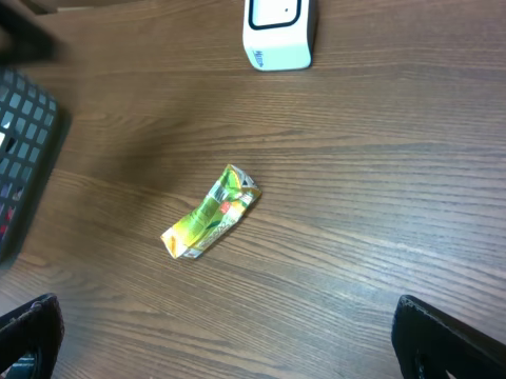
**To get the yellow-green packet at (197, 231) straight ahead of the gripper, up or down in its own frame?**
Down

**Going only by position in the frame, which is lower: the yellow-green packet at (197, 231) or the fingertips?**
The fingertips

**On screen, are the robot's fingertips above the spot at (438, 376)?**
Yes

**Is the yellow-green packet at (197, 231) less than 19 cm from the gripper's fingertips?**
No

